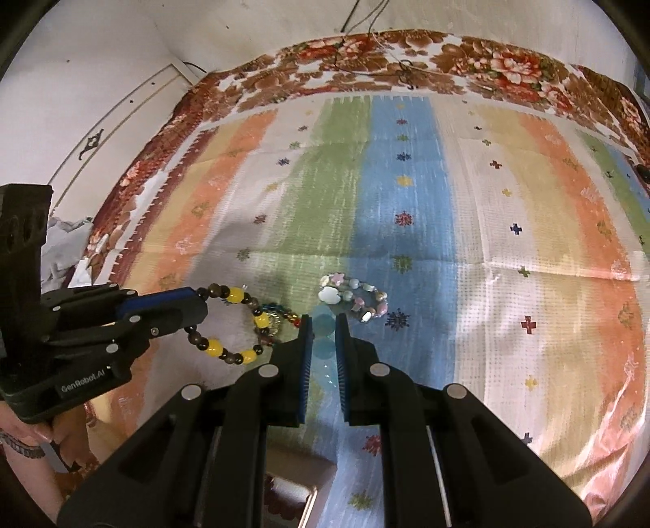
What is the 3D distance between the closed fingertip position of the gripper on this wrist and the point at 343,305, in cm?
11.5

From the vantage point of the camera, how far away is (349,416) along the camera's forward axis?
6.6cm

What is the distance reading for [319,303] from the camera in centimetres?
25.1

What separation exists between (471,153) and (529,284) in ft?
0.705

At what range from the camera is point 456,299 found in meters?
0.214

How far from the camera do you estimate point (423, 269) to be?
238 millimetres

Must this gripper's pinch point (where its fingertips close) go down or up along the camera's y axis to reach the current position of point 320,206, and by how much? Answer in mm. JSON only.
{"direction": "up", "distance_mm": 109}

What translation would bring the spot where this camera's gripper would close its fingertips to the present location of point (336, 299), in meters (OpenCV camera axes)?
(0.010, -0.001, 0.117)

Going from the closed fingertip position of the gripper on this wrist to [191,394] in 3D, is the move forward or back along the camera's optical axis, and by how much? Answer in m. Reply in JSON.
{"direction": "back", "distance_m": 0.067}

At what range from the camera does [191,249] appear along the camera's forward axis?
338 millimetres

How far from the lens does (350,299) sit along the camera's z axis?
242 mm

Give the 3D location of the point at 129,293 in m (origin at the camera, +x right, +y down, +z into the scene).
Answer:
(-0.136, 0.021, 0.133)

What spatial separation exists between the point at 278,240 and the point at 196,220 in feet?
0.575

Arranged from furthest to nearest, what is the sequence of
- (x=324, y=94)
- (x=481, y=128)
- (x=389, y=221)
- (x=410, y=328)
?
1. (x=324, y=94)
2. (x=481, y=128)
3. (x=389, y=221)
4. (x=410, y=328)

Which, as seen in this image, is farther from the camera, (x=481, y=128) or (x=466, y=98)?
(x=466, y=98)

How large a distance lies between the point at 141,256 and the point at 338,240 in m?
0.368

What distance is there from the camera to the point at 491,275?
0.214m

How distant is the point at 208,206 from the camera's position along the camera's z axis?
0.378 metres

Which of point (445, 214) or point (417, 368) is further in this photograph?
point (445, 214)

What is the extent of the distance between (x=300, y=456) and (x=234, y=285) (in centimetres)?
20.2

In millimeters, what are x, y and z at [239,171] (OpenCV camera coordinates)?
(-153, -163, 405)

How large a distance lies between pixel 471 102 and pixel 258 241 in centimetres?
51.0

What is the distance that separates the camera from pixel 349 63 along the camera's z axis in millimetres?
570

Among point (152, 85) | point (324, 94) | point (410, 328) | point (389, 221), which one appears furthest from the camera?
point (152, 85)

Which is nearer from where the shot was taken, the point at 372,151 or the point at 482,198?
the point at 482,198

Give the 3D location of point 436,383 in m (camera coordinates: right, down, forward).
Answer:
(0.096, 0.104, 0.181)

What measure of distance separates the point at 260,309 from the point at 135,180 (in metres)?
0.659
